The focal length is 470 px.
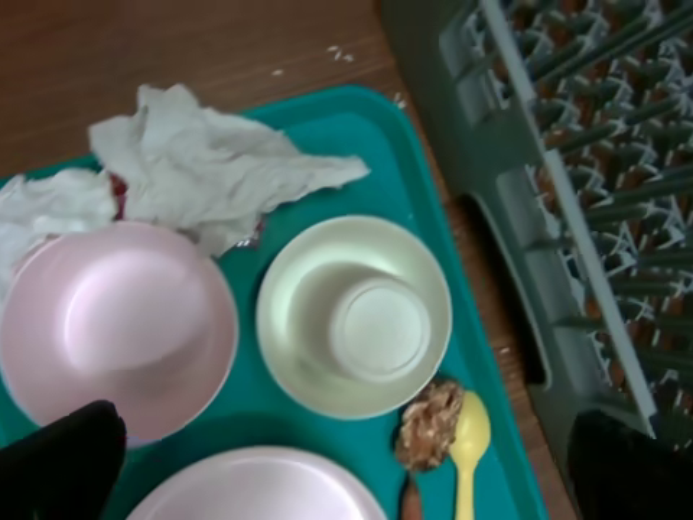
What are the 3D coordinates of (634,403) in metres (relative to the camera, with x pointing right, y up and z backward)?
(0.163, -0.081, -0.263)

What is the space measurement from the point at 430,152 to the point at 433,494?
0.816ft

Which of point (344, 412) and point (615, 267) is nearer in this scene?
point (344, 412)

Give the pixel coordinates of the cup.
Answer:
(376, 325)

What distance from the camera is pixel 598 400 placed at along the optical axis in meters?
0.294

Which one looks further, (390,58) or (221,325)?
(390,58)

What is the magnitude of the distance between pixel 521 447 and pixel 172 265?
0.273m

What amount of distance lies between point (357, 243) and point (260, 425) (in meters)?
0.138

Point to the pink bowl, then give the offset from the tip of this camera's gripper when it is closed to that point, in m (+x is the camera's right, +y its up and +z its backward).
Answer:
(116, 332), offset (-0.141, -0.011, -0.192)

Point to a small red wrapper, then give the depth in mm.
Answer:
(116,188), 242 mm

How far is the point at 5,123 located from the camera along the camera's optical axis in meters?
0.285

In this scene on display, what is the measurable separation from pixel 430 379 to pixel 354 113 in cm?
18.5

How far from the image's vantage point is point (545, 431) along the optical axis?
0.358 metres

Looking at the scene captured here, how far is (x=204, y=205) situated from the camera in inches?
10.21

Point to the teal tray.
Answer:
(393, 217)

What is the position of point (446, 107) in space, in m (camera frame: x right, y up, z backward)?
(0.067, 0.102, -0.313)

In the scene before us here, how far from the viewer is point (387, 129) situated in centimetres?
33.0

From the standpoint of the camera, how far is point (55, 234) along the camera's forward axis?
0.241m

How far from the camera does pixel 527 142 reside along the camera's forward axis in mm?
261

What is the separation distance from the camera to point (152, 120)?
0.832 ft

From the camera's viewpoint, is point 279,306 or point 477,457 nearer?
point 279,306
